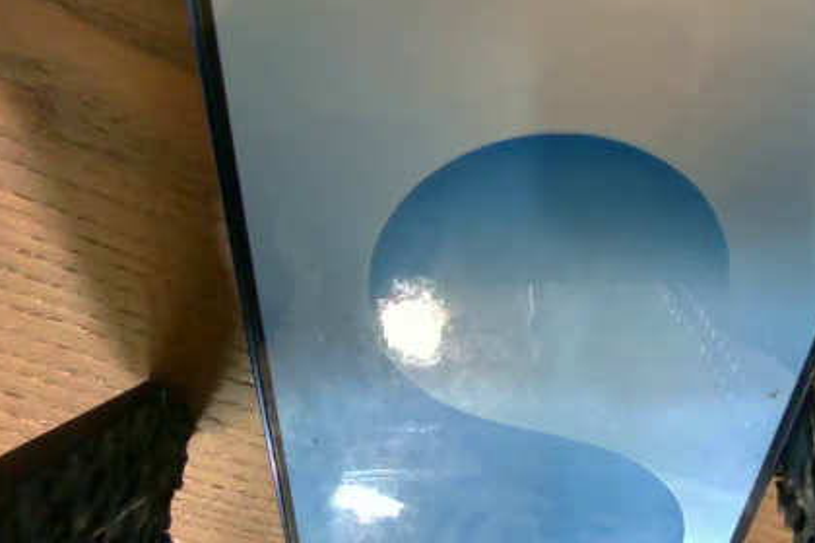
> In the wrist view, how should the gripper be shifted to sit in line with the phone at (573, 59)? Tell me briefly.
The move is 10mm to the right and 55mm up.
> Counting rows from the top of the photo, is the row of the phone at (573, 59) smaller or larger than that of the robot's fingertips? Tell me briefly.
The row number is smaller for the phone at (573, 59).
